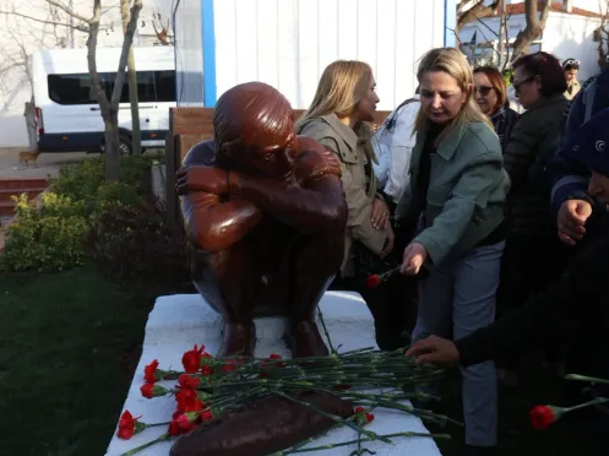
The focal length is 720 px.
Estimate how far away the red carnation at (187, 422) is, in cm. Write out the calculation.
Opposite edges: (175, 419), (199, 419)
Actual size ~ 6.3 cm
Size in pixels = 199 - 175 = 24 px
Depth = focal length * actual size / size in pixels = 720 * 6.3 / 24 = 189.0 cm
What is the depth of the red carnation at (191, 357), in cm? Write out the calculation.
Opposite edges: (194, 345), (194, 373)
Actual size ~ 8.1 cm
Size in pixels = 373 - 345 = 28 px
Depth = focal length * actual size / size in pixels = 720 * 8.1 / 28 = 208.3 cm
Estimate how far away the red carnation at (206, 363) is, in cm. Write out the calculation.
Opposite edges: (202, 348), (202, 375)
Actual size ~ 7.9 cm
Size in pixels = 375 - 348 = 27 px
Depth = focal length * actual size / size in pixels = 720 * 7.9 / 27 = 210.7 cm
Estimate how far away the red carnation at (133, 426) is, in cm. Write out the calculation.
Opposite edges: (137, 417), (123, 439)
Actual size ~ 7.4 cm
Size in pixels = sqrt((137 - 123)**2 + (439 - 417)**2) = 26 px
Depth = focal length * actual size / size in pixels = 720 * 7.4 / 26 = 204.9 cm
